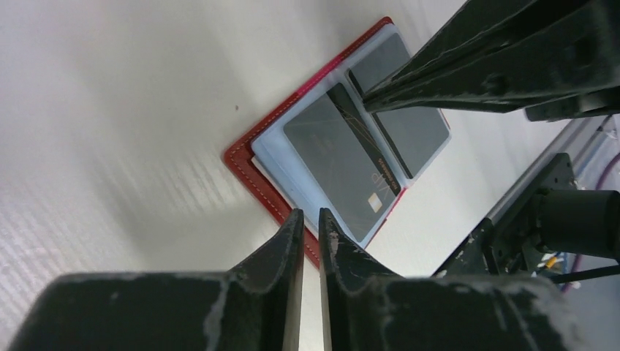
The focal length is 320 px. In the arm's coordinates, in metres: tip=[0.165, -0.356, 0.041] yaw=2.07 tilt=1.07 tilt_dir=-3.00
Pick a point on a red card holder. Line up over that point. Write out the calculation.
Red card holder: pixel (237, 153)
Spot straight below the gripper: (279, 214)
Gap right in the image ≈ -0.025 m
Gap up in the image ≈ 0.032 m
Image right, in the arm's axes = (cos(yaw), sin(yaw)) = (cos(2.07), sin(2.07)) = (-0.479, 0.878)
Image up, in the arm's axes = (-sin(yaw), cos(yaw)) = (-0.878, -0.479)
Move = gap right * image right + gap up * image up = -0.025 * (-0.479, 0.878) + 0.032 * (-0.878, -0.479) = (-0.016, -0.037) m
Goal = tip + move = (0.165, -0.356) + (-0.016, -0.037) = (0.149, -0.393) m
Distance to move = sqrt((-0.016)^2 + (-0.037)^2) = 0.040 m
Lined up already (within 0.02 m)? 0.040 >= 0.02, so no
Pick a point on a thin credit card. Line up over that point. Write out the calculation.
Thin credit card: pixel (328, 134)
Spot straight below the gripper: (279, 214)
Gap right in the image ≈ 0.027 m
Gap up in the image ≈ 0.046 m
Image right, in the arm's axes = (cos(yaw), sin(yaw)) = (cos(2.07), sin(2.07)) = (-0.479, 0.878)
Image up, in the arm's axes = (-sin(yaw), cos(yaw)) = (-0.878, -0.479)
Move = gap right * image right + gap up * image up = 0.027 * (-0.479, 0.878) + 0.046 * (-0.878, -0.479) = (-0.053, 0.002) m
Goal = tip + move = (0.165, -0.356) + (-0.053, 0.002) = (0.112, -0.354) m
Distance to move = sqrt((-0.053)^2 + 0.002^2) = 0.053 m
Lined up already (within 0.02 m)? 0.053 >= 0.02, so no
